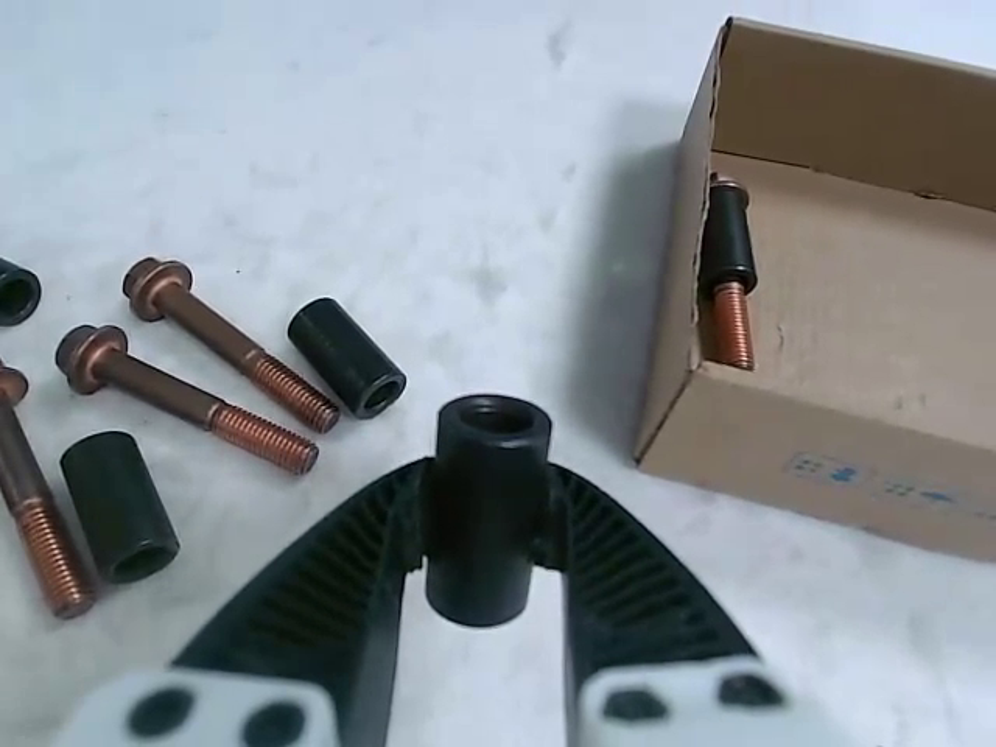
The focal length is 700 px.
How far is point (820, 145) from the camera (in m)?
0.230
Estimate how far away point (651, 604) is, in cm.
9.1
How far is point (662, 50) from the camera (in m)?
0.280
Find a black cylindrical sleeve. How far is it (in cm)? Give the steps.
Position in the image: (490, 522)
Edges: (460, 622), (505, 396)
Apparent size = √((505 − 460)² + (622 − 396)²) = 230 px
Physical size ≈ 4.1 cm
Distance = focal length × physical size / apparent size = 700 × 4.1 / 230 = 12.5 cm
